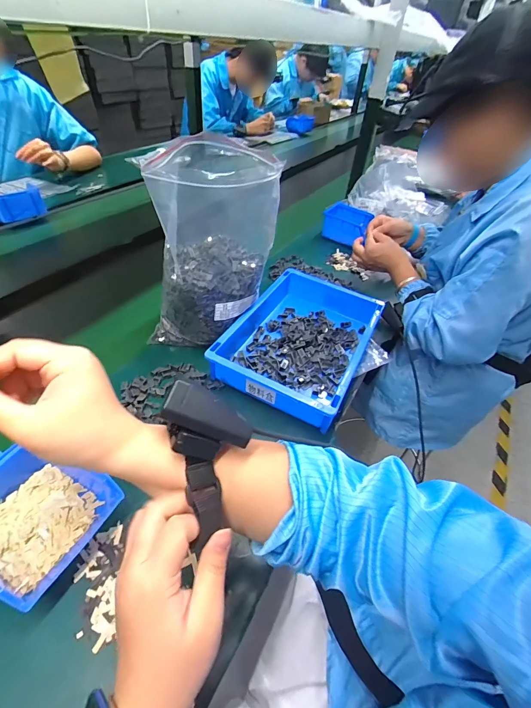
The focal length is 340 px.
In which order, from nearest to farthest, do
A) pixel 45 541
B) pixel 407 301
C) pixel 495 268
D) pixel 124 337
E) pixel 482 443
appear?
pixel 45 541, pixel 495 268, pixel 124 337, pixel 407 301, pixel 482 443

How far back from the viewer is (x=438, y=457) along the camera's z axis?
129.2 cm

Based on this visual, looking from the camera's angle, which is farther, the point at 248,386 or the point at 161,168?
the point at 248,386

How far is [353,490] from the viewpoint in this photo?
0.841 feet

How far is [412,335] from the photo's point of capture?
677mm

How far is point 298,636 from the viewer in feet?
1.572

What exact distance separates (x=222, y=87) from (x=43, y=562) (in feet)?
7.800

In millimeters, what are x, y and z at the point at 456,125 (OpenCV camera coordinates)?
(350, -420, 624)

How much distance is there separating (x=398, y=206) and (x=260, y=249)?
695 millimetres

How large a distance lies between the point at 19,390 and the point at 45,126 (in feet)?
4.767

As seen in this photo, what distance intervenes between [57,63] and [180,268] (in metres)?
0.901

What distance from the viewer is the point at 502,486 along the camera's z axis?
4.208 feet

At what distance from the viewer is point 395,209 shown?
3.453 feet

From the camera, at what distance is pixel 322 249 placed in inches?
39.12

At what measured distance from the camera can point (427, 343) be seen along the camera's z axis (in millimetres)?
653

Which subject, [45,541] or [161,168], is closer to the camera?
[45,541]

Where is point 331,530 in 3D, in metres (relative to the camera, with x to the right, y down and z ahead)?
(0.049, 0.130, 0.251)

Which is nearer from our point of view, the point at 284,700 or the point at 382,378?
the point at 284,700

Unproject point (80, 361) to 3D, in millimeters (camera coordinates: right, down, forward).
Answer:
(-131, 5, 241)

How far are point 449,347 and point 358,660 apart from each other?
481mm

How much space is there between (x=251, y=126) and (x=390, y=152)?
2.887ft

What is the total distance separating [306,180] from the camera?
2273mm

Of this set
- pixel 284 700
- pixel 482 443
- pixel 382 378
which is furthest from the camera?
pixel 482 443
